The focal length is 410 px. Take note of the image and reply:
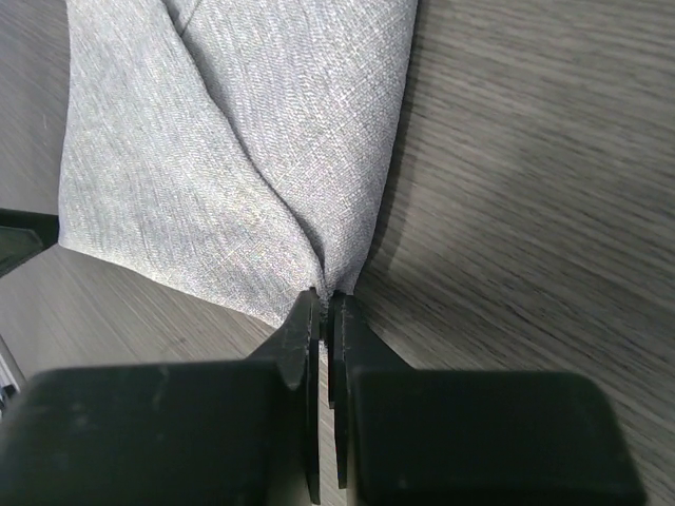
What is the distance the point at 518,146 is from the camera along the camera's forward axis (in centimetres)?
11.0

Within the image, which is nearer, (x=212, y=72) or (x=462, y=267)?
(x=462, y=267)

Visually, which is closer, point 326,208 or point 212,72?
point 326,208

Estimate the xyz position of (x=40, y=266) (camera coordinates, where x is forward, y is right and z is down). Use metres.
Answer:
(0.377, -0.276, 0.013)

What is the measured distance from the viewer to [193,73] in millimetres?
169

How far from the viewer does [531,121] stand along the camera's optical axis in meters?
0.107

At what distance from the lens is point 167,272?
0.627 ft

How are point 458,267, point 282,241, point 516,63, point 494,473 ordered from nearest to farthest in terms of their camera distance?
1. point 494,473
2. point 516,63
3. point 458,267
4. point 282,241

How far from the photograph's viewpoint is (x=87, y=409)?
1.25 inches

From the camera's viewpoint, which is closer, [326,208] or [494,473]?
[494,473]

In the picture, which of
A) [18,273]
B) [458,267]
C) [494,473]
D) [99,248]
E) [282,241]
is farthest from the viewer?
[18,273]

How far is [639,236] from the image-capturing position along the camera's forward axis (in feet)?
0.319

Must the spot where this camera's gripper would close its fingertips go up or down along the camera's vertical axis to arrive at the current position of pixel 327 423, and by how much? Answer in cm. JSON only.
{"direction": "down", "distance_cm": 5.5}

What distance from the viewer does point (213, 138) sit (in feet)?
0.542

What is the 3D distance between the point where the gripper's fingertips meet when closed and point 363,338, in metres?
0.053

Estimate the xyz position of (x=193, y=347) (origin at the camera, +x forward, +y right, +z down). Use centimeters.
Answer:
(23.4, -8.3, 5.4)

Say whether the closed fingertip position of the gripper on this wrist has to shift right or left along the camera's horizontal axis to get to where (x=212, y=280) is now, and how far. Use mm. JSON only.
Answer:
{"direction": "left", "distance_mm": 51}

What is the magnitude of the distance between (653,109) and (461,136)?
0.147 feet

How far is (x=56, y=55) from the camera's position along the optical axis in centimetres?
27.8

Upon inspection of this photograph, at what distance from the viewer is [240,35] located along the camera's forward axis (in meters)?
0.154

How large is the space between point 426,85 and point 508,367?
0.088 m

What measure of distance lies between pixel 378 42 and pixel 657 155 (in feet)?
0.249

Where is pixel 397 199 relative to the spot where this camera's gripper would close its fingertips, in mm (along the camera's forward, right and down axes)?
(-13, 22, -35)

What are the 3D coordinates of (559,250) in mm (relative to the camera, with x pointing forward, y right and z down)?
(109, 58, -1)

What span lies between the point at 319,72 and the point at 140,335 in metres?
0.222

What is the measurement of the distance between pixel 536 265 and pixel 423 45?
0.072 metres

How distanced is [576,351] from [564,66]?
0.241ft
